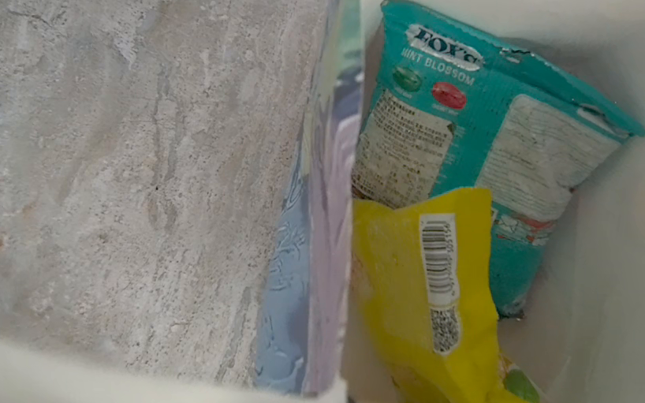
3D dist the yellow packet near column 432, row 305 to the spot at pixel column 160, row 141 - 8.3 inches
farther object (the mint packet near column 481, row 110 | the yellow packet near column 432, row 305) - the mint packet
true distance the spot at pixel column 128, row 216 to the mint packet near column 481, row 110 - 8.7 inches
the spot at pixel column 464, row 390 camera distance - 8.3 inches
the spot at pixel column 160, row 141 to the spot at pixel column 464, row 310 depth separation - 5.1 inches
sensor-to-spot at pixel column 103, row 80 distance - 13.6 inches
